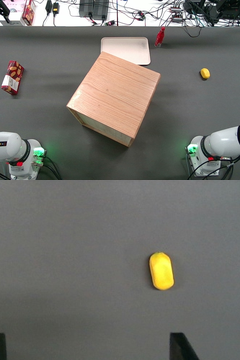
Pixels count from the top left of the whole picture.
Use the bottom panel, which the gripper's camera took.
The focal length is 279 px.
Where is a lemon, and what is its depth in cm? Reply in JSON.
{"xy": [161, 270], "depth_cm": 57.7}
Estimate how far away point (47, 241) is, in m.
0.61
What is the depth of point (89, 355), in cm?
63.9
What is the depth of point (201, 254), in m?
0.61
